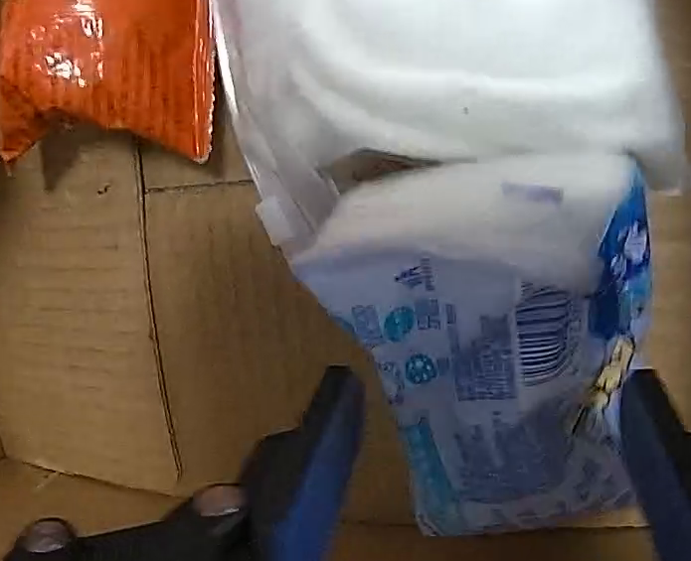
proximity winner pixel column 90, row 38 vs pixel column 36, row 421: pixel column 90, row 38
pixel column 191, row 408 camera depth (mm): 222
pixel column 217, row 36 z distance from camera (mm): 151
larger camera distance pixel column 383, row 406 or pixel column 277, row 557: pixel column 383, row 406
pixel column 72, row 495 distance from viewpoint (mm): 238
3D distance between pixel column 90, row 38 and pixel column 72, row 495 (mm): 184
